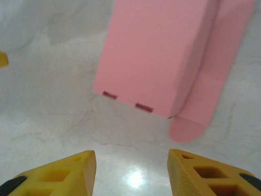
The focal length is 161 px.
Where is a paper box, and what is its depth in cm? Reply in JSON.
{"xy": [155, 53], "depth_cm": 16.7}
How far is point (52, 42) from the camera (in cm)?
28.9
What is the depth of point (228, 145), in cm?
17.9
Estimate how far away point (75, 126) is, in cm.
27.0
